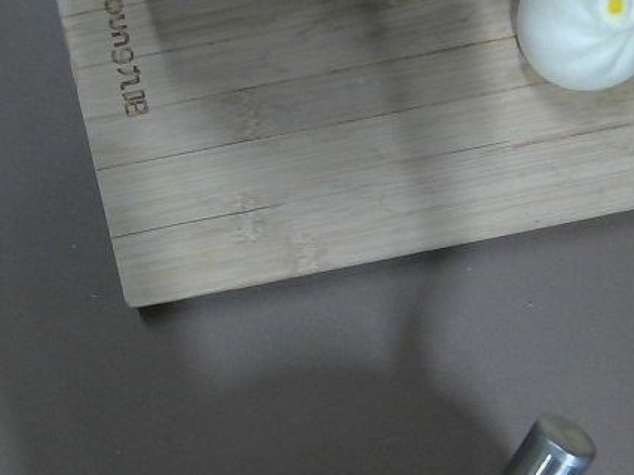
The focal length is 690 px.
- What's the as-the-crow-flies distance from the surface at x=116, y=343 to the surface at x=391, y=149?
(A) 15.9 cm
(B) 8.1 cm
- (A) 15.9 cm
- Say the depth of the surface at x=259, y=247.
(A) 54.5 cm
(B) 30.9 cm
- (B) 30.9 cm
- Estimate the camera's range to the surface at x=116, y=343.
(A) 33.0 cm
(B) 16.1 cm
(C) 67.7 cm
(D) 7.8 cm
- (A) 33.0 cm
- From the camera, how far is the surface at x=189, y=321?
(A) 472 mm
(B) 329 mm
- (B) 329 mm
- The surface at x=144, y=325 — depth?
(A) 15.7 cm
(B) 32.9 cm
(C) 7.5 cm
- (B) 32.9 cm
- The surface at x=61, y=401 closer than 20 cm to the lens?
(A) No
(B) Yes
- (A) No
